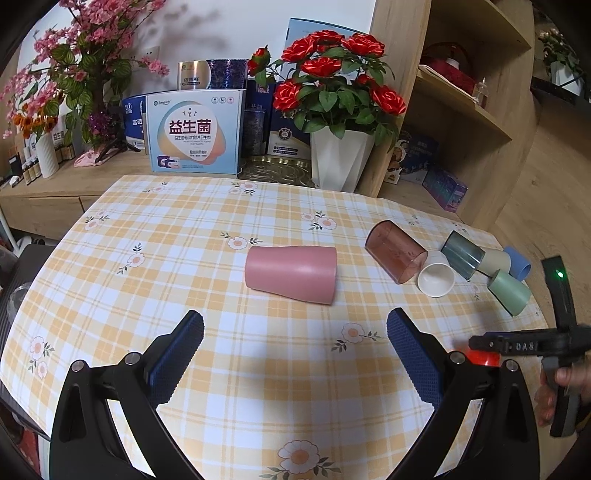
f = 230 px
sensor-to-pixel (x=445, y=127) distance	69 cm.
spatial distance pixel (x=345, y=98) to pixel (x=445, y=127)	69 cm.
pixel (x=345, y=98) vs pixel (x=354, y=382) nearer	Pixel (x=354, y=382).
